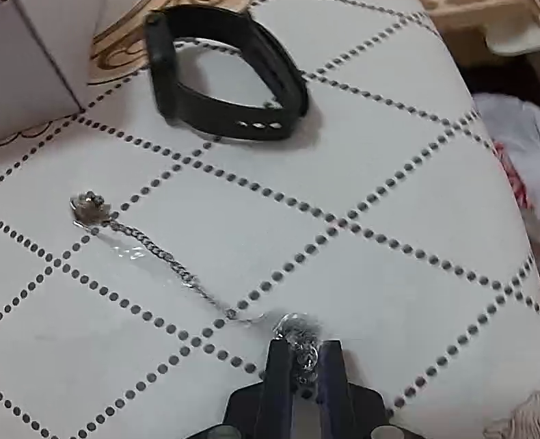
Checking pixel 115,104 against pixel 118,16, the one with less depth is pixel 115,104.
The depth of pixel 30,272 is fifteen centimetres.
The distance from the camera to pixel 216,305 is fourteen centimetres.
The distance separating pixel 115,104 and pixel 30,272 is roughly eight centimetres.
